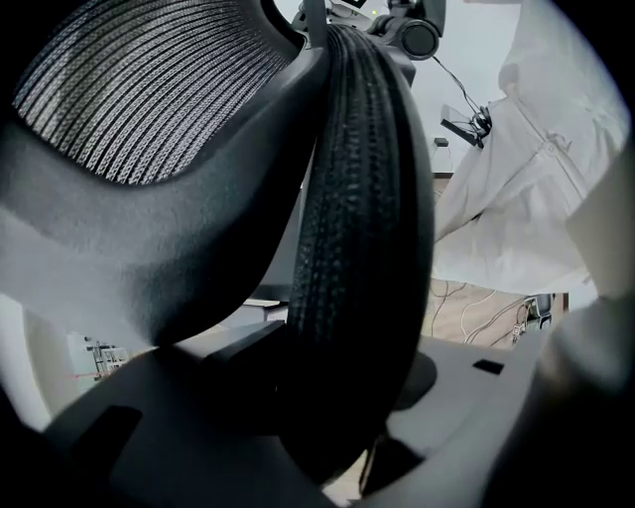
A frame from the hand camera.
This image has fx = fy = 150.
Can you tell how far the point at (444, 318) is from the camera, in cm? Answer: Around 75.5 centimeters
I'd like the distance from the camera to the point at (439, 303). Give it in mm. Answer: Around 791 millimeters
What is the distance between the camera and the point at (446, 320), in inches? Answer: Around 29.4 inches
